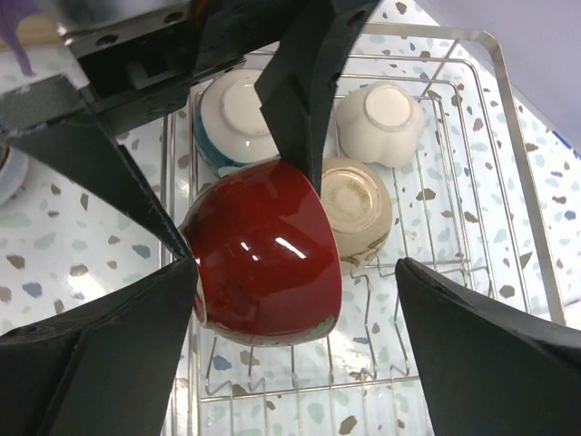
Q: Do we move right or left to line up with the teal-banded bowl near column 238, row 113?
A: Left
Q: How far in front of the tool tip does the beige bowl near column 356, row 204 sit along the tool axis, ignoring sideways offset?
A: Roughly 12.2cm
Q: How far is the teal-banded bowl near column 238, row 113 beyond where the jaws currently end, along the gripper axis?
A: Roughly 18.5cm
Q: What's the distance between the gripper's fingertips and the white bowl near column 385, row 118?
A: Roughly 25.3cm
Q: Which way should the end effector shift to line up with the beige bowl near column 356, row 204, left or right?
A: Right
